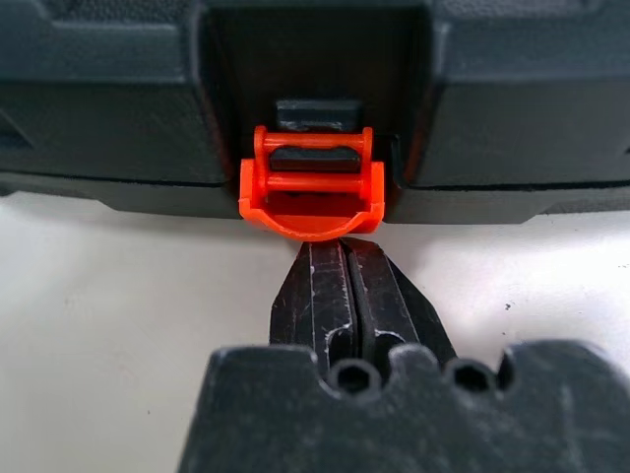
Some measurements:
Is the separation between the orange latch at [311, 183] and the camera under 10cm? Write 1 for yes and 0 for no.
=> 1
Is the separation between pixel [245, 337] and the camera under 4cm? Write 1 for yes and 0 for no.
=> 0
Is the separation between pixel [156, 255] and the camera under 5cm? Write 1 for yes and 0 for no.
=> 0
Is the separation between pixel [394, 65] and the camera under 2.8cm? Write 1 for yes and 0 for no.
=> 0
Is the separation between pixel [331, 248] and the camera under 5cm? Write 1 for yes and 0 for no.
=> 0
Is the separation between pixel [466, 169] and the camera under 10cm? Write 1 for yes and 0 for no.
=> 1
